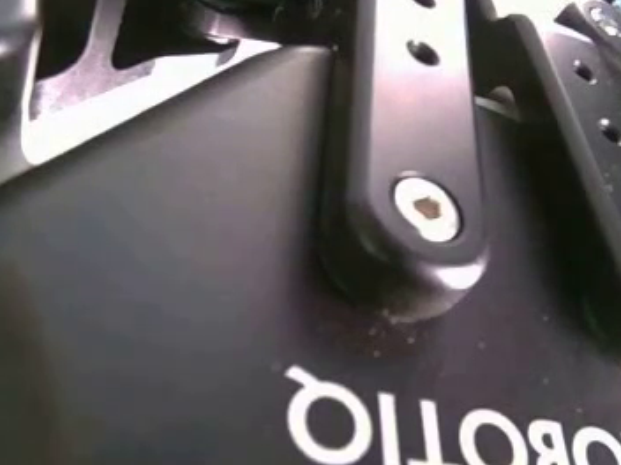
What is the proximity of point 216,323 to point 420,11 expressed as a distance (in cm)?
6.1

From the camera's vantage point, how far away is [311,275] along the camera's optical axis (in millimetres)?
73

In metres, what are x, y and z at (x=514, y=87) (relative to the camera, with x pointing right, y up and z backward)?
(0.033, 0.023, -0.111)

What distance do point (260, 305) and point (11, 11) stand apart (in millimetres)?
39

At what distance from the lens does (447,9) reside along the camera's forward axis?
0.351 feet

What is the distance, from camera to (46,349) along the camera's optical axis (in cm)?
5.9

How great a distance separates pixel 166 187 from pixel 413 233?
26 mm

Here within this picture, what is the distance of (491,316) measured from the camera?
77 mm

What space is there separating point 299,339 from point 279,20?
8.2cm

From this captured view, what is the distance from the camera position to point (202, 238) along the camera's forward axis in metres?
0.072

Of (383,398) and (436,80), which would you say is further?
(436,80)

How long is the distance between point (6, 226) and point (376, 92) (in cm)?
4.4

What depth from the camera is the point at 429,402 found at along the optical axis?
0.068m

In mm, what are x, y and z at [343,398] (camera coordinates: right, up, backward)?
(3, -16, -65)

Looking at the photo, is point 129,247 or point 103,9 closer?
point 129,247

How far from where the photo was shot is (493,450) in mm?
66

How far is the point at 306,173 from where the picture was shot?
83mm

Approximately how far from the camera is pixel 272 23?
133mm

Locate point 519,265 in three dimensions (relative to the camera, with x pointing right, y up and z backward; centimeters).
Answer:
(2.6, -0.4, -8.4)

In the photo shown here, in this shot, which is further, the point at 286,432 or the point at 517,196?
the point at 517,196
